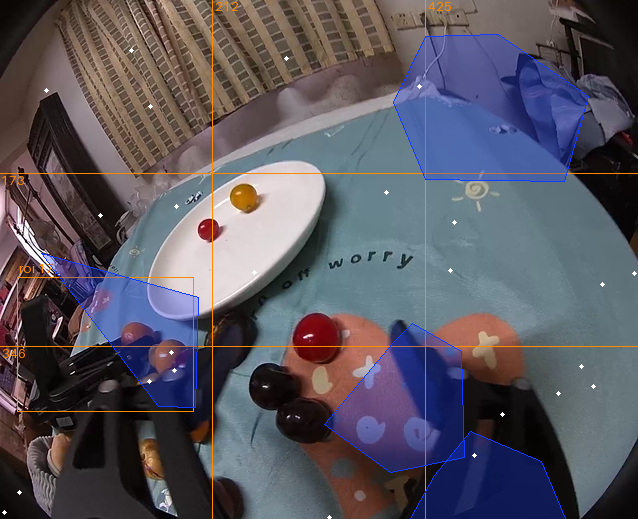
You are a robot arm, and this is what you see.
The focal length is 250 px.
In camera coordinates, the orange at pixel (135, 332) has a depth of 0.207 metres.
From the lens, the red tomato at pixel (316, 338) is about 0.143 metres away.
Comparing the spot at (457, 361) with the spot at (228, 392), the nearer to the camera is the spot at (457, 361).
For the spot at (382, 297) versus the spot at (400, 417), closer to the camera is the spot at (400, 417).
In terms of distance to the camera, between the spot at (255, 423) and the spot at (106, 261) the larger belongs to the spot at (106, 261).
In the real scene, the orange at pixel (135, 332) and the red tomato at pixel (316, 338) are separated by 0.210 metres, point to point.
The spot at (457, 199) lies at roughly 0.177 metres from the camera.
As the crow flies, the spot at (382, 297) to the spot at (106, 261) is 2.105 metres.
